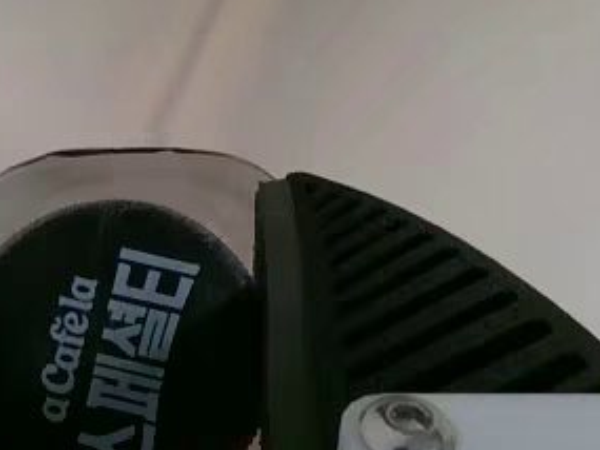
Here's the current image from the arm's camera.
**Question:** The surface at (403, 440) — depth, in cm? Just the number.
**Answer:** 7

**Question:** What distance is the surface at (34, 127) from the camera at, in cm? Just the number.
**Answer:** 33

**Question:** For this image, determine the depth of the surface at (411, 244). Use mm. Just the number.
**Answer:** 109

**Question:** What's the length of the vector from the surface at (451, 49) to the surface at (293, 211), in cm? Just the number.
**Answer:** 27

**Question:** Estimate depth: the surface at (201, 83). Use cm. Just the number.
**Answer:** 34

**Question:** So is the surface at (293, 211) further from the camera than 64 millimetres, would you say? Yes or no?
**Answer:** Yes

